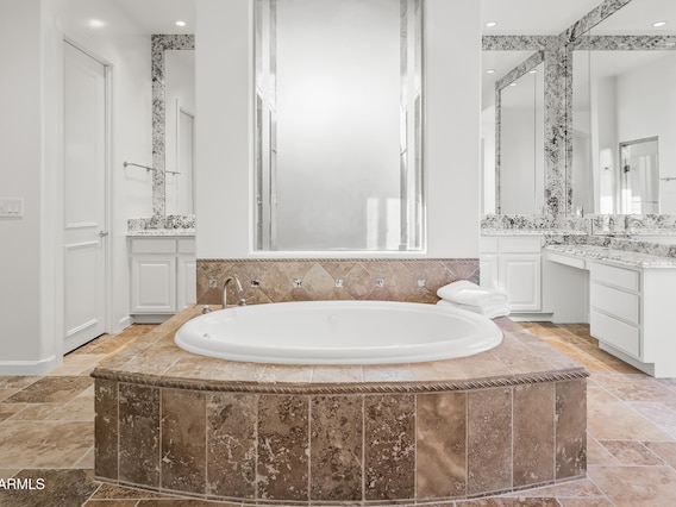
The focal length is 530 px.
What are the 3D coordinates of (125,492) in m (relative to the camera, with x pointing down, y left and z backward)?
(0.81, 0.72, -1.80)

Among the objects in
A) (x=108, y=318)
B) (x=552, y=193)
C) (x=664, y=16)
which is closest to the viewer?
(x=664, y=16)

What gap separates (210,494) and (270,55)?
7.63ft

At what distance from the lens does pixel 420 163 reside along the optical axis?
9.99 feet

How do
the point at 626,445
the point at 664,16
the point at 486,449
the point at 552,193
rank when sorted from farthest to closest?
the point at 552,193 → the point at 664,16 → the point at 626,445 → the point at 486,449

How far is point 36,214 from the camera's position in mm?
3159

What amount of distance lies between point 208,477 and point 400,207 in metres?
1.84

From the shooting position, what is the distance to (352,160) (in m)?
3.08

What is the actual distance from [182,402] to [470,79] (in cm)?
225

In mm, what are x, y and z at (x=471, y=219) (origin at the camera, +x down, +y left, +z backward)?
(-191, -753, -2968)

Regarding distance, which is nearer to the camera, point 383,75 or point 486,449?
point 486,449

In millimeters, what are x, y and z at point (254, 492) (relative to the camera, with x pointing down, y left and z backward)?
(775, 272, -1719)

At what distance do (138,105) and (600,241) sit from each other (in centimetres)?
415

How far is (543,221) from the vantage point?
16.8 ft

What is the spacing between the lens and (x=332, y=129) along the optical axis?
3076 millimetres

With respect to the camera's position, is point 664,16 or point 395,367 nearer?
point 395,367

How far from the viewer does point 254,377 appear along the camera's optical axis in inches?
69.1

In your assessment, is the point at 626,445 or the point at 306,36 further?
the point at 306,36

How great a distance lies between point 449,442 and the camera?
1.73 m

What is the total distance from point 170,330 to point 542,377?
5.23ft

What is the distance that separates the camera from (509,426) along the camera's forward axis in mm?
1771

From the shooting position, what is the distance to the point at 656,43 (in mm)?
3571

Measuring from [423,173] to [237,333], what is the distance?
54.2 inches
